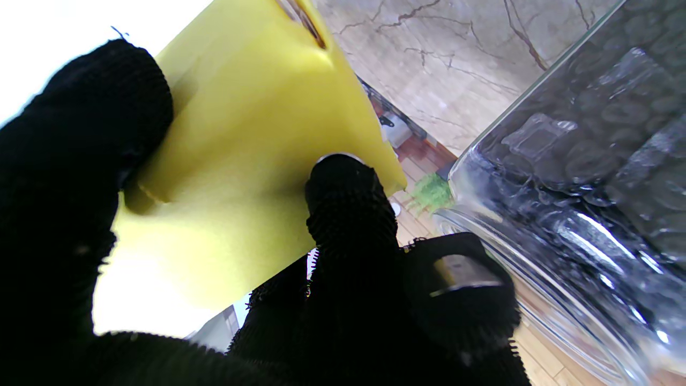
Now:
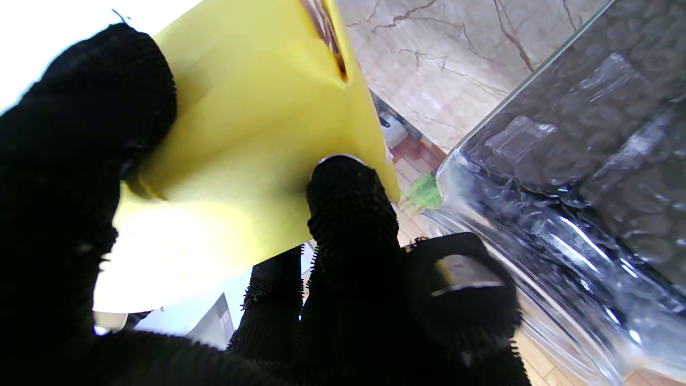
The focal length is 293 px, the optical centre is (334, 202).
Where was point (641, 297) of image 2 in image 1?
[668, 297]
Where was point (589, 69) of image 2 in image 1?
[608, 65]
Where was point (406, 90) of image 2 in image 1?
[411, 89]
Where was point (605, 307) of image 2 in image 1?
[631, 307]
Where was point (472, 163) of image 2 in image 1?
[488, 161]
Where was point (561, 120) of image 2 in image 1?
[581, 116]
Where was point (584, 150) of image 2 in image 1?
[608, 147]
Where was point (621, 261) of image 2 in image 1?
[648, 260]
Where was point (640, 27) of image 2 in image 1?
[660, 20]
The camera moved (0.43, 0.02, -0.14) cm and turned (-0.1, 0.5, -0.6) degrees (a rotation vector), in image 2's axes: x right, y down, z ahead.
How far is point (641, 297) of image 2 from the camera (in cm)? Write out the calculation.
Same point in image 1: (668, 297)
Lens distortion: too large to triangulate
Estimated depth: about 8.0 cm
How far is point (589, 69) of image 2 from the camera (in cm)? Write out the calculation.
Same point in image 1: (608, 65)
Lens distortion: small
With the camera's turn undone = (608, 65) rotated by (0.1, -0.5, 0.6) degrees = (605, 68)
Disparity in x = 605 - 589 = 16 px
Pixels from centre = 605 - 334 = 271 px
Depth = (focal length * move right - pixels from centre * move ahead) / disparity = (293 * 0.43 - 271 * (-0.14)) / 16 = (125.99 - (-37.94)) / 16 = 163.93 / 16 = 10.2 cm
